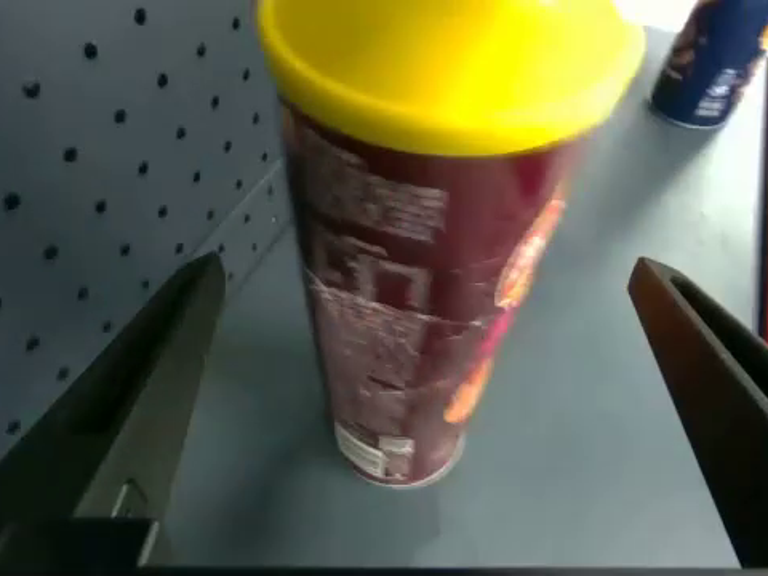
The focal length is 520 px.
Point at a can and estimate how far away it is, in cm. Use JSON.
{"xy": [732, 29], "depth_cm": 35.3}
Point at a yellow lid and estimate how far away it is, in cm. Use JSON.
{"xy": [436, 77], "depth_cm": 8.3}
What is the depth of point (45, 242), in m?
0.187
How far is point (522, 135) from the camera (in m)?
0.085
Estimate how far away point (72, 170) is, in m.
0.187
